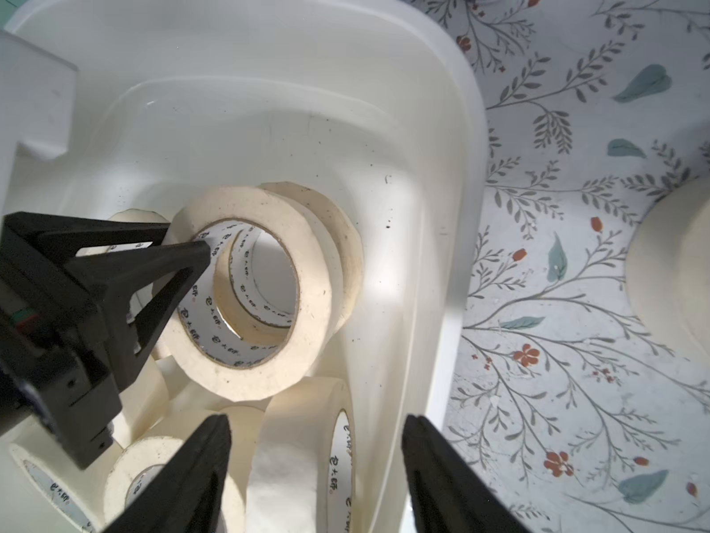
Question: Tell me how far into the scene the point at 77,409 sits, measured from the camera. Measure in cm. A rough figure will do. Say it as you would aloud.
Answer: eleven centimetres

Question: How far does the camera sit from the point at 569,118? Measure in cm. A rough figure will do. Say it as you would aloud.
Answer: twenty-three centimetres

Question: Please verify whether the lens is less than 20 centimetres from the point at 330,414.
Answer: yep

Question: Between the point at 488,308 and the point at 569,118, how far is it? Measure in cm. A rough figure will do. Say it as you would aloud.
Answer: thirteen centimetres

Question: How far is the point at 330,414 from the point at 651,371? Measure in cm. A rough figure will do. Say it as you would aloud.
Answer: twenty-two centimetres

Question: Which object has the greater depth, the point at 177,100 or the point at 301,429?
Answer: the point at 177,100

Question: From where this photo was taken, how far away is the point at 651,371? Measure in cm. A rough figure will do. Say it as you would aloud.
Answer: twenty-three centimetres

